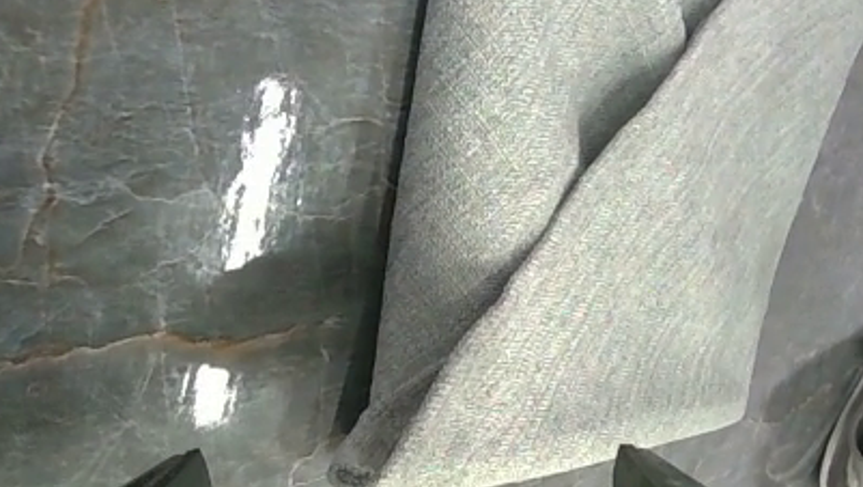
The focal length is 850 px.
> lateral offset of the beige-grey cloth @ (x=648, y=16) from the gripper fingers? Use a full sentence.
The left-right offset of the beige-grey cloth @ (x=648, y=16) with respect to the end effector is 6.1 cm right.
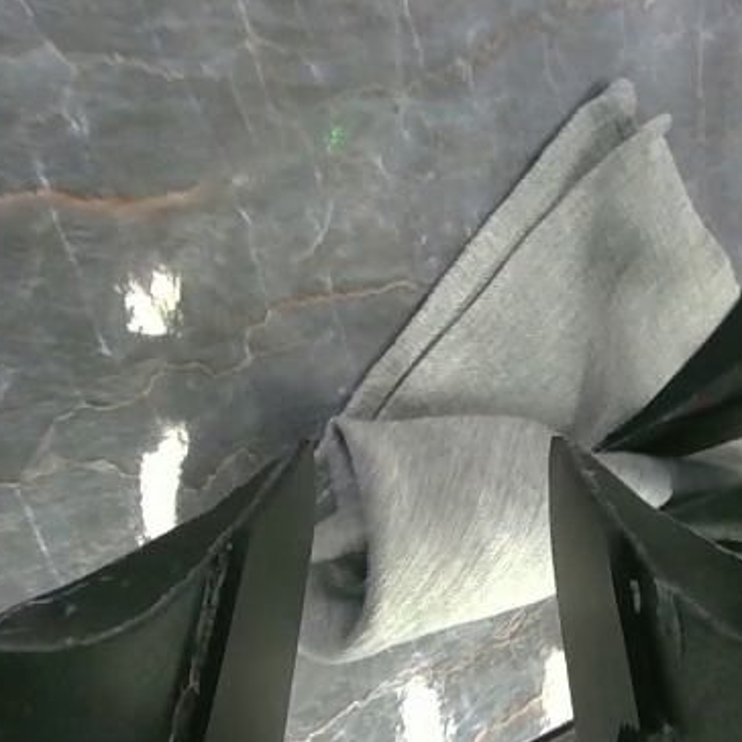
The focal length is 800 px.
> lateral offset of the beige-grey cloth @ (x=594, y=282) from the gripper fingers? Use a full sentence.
The left-right offset of the beige-grey cloth @ (x=594, y=282) with respect to the end effector is 5.3 cm right.
